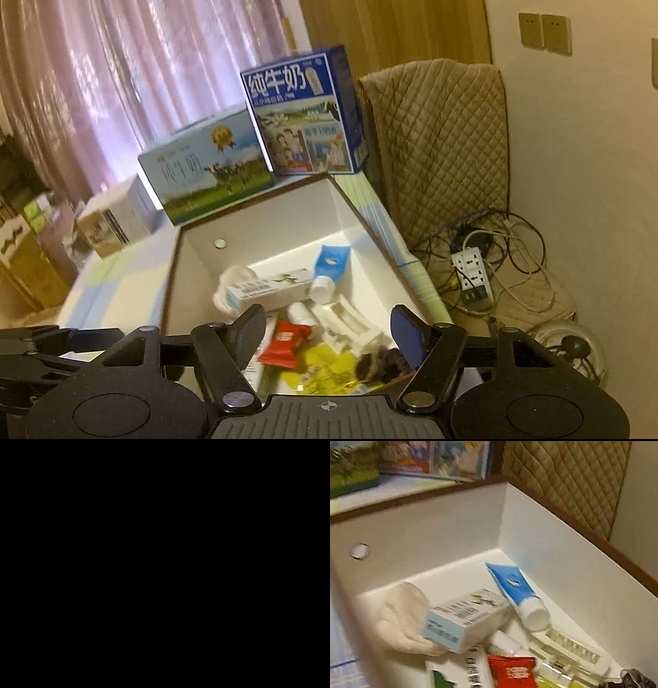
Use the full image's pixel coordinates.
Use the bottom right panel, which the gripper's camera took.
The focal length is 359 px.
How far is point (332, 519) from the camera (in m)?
0.315
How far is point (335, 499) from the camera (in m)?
0.540
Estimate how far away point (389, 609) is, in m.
0.323
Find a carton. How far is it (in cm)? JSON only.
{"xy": [466, 620], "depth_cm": 29.8}
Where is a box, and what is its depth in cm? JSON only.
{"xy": [641, 611], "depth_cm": 33.1}
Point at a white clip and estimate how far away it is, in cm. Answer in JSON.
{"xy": [571, 647], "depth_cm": 36.0}
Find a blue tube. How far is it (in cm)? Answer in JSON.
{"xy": [515, 591], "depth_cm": 40.4}
